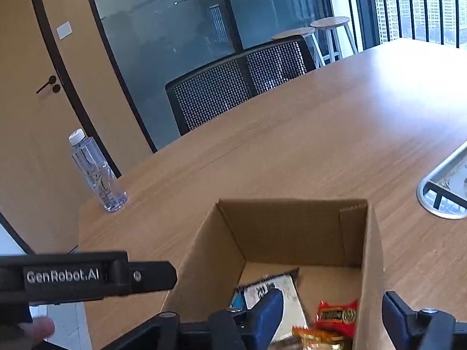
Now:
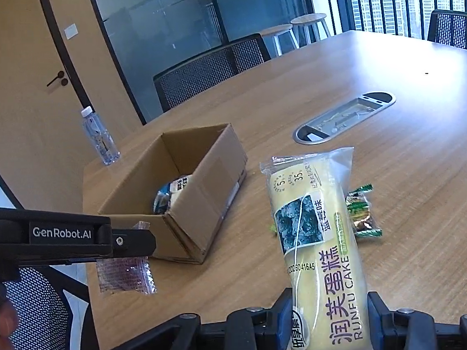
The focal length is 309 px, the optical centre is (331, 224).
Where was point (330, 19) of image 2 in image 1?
[351, 23]
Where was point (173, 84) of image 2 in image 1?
[192, 95]
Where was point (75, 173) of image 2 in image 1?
[70, 194]
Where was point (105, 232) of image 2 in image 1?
on the gripper
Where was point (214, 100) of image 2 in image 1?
[256, 121]
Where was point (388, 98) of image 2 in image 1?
out of view
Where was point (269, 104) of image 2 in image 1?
[349, 138]
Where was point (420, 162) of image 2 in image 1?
out of view
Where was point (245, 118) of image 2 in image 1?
[320, 158]
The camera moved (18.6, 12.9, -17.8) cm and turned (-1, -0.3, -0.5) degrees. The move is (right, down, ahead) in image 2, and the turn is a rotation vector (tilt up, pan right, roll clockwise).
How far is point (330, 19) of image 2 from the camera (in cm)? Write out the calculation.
Same point in image 1: (351, 23)
Lens distortion: too large to triangulate
Depth ~ 216.8 cm
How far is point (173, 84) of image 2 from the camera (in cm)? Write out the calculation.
Same point in image 1: (192, 95)
Lens distortion: too large to triangulate
Depth ~ 93.3 cm
